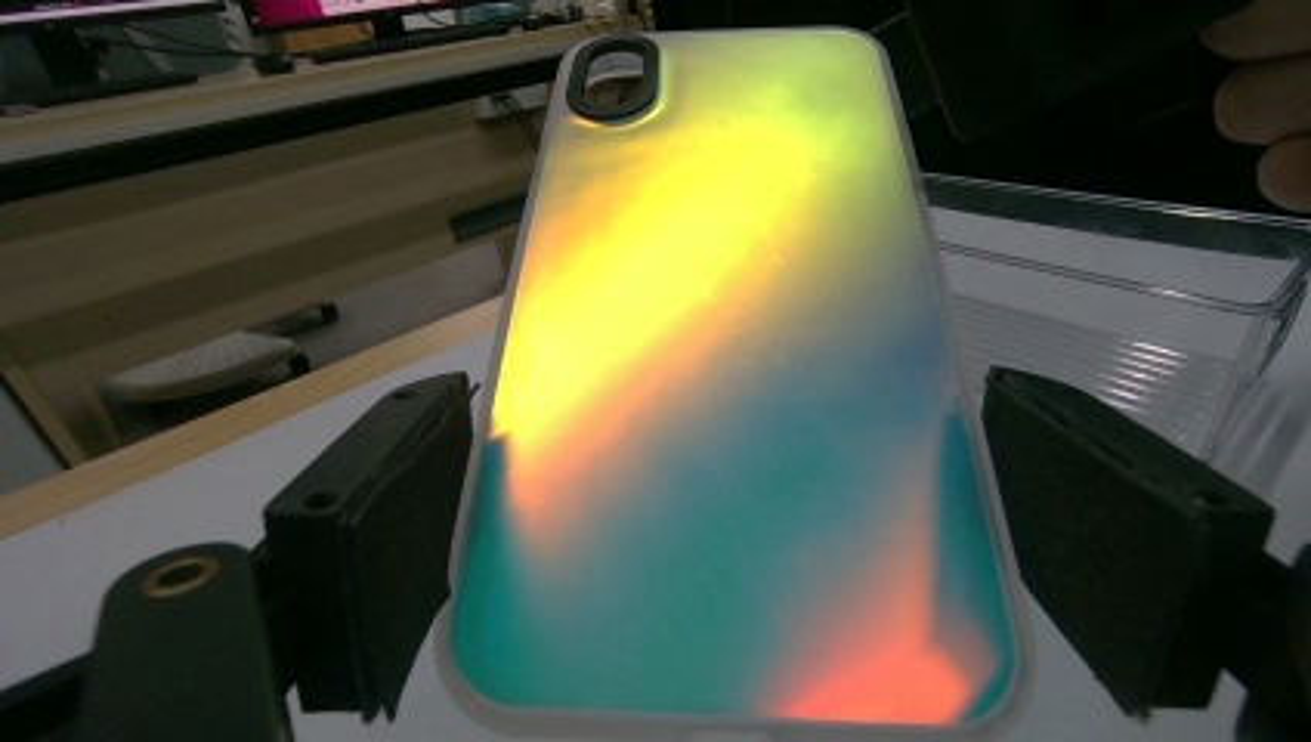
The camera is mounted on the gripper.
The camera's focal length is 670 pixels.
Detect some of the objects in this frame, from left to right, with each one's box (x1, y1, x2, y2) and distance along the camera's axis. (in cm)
1. wooden desk: [0, 25, 606, 464]; 115.4 cm
2. wooden desk: [0, 300, 501, 541]; 38.5 cm
3. clear plastic container: [925, 176, 1311, 458]; 34.4 cm

